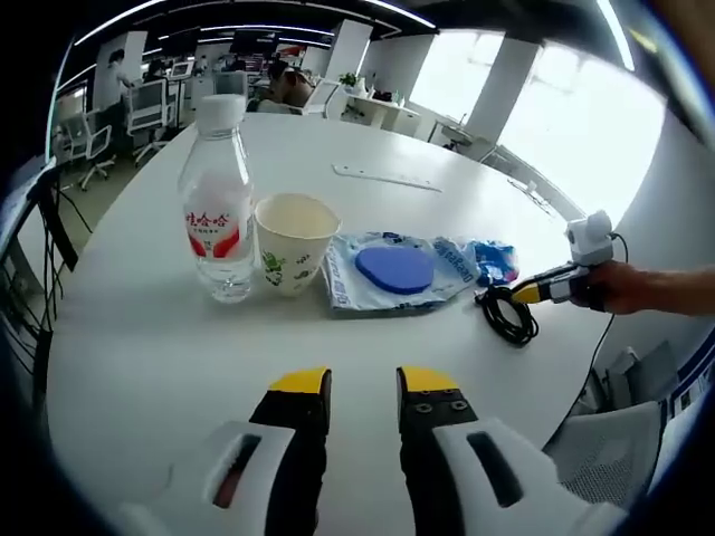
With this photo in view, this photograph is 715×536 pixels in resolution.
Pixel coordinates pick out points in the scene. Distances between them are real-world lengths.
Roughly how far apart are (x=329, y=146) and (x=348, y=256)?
1.431ft

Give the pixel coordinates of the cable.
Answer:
(506, 315)

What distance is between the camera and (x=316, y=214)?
8.32 inches

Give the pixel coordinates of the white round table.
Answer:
[145, 357]

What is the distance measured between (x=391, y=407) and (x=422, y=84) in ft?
16.296

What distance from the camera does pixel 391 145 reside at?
776mm

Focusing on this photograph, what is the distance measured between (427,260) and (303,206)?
18.5 cm

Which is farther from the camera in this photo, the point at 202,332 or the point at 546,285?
the point at 546,285

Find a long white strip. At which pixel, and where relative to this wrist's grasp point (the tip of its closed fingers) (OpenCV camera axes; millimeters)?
(387, 180), offset (54, -245, 386)

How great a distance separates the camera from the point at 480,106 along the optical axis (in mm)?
2373

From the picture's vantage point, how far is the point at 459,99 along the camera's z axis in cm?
284.3

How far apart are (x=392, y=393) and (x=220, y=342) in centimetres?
15.6

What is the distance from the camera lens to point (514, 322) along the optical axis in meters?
0.299

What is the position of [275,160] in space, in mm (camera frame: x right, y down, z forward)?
(-187, -222, 435)

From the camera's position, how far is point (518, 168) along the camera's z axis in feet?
7.155

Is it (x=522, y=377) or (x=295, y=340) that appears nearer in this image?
(x=295, y=340)

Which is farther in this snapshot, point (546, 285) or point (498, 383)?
point (546, 285)

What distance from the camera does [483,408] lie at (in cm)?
19.1

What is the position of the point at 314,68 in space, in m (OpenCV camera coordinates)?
(-1.213, -4.788, 4.140)

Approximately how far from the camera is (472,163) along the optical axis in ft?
3.661
